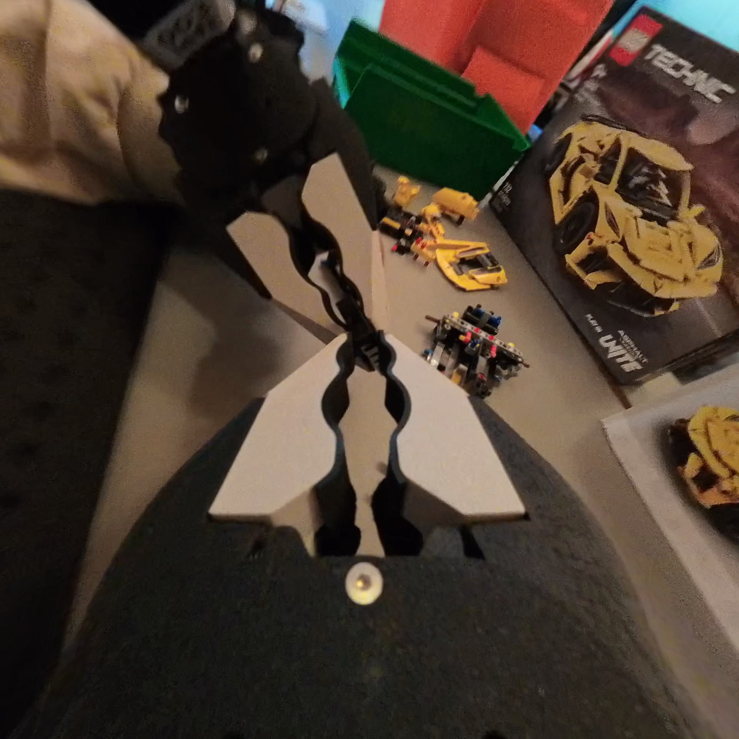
Query: In this picture, how far from the camera is the sleeve at (68,108)?
Result: 7.8 inches
Query: Okay, pixel (362,242) versus pixel (239,460): which one's closer to the camera?
Result: pixel (239,460)
Query: From this vantage point, how far off is pixel (326,144)?
Result: 5.8 inches
Query: Determine whether pixel (661,598) is positioned farther from the camera than pixel (56,20).
Result: yes
Query: How far is pixel (661,598) located from the sleeve at (68,108)?
Result: 21.8 inches
Query: How far is pixel (118,70) from me, looking through this camera?
Result: 7.7 inches
Query: Estimate the true distance between pixel (56,20) and pixel (362,242).
Result: 9.4 inches
